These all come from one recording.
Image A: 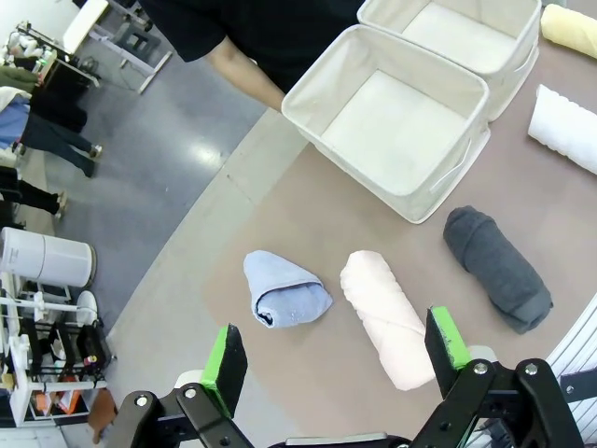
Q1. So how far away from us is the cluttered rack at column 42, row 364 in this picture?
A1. roughly 175 cm

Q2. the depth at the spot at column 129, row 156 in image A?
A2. roughly 259 cm

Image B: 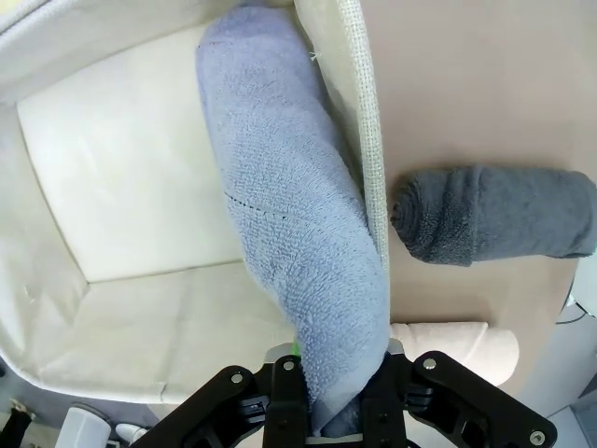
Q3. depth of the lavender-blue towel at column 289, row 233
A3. roughly 11 cm

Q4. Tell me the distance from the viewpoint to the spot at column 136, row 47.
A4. roughly 20 cm

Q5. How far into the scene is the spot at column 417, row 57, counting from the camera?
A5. roughly 22 cm

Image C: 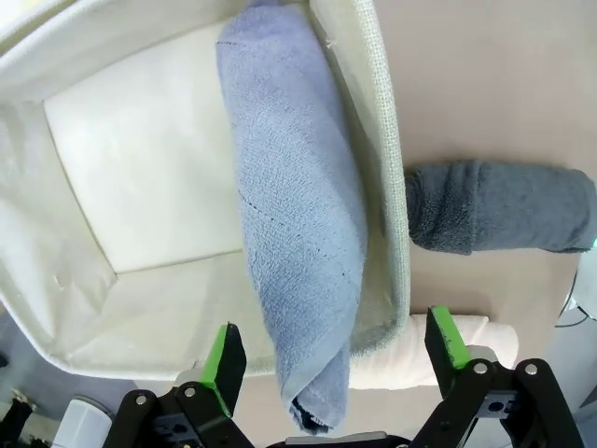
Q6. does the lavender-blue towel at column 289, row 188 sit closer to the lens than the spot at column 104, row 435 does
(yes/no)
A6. yes

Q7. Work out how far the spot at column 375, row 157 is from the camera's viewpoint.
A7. roughly 14 cm

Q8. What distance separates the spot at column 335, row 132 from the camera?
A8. roughly 16 cm

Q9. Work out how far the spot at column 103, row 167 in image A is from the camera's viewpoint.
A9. roughly 280 cm

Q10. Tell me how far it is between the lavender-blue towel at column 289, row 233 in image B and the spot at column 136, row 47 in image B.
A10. roughly 20 cm

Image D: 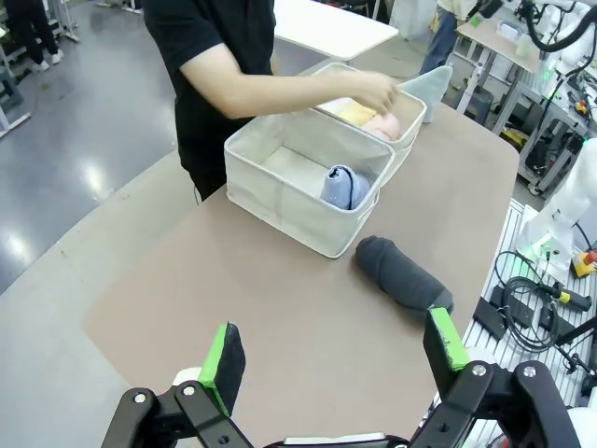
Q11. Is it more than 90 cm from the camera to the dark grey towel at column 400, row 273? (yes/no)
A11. no

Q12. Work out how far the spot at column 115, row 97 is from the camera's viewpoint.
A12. roughly 231 cm

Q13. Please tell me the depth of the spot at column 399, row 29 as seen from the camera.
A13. roughly 350 cm

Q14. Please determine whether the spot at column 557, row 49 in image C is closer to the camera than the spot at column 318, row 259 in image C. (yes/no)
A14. no

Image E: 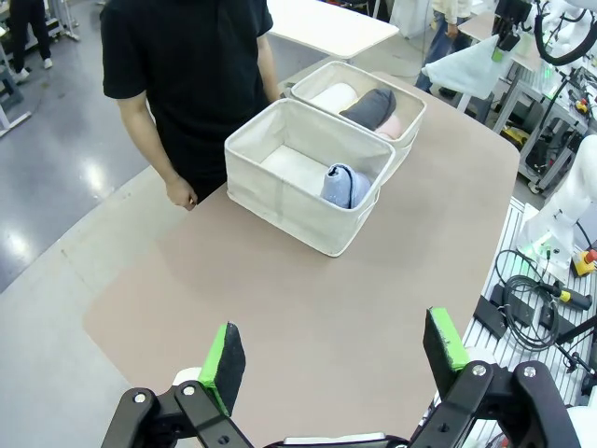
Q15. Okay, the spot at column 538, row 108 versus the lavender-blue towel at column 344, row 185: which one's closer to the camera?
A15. the lavender-blue towel at column 344, row 185

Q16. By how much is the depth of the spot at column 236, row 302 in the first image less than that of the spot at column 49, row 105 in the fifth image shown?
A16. 153 cm

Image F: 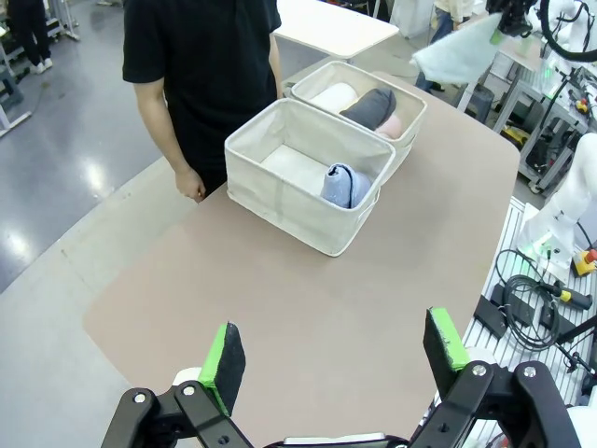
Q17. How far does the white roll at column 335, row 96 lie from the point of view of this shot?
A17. roughly 83 cm

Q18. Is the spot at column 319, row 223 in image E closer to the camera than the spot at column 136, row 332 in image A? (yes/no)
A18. yes

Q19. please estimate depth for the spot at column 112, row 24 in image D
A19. roughly 321 cm

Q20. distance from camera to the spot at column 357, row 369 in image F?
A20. roughly 53 cm

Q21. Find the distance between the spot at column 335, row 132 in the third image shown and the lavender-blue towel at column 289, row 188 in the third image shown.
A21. roughly 4 cm

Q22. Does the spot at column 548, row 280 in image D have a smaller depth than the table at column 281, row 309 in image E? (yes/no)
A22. no

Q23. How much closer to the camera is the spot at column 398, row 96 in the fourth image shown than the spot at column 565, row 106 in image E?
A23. 88 cm

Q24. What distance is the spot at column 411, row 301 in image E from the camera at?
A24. roughly 61 cm

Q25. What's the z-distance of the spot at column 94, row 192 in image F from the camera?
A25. roughly 175 cm

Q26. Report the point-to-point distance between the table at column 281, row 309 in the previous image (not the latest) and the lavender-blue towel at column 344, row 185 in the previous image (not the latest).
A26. roughly 24 cm

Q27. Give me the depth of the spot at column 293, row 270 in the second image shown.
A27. roughly 11 cm

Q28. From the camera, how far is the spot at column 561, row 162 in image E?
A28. roughly 189 cm

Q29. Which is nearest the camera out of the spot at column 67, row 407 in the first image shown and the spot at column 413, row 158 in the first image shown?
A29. the spot at column 413, row 158 in the first image shown

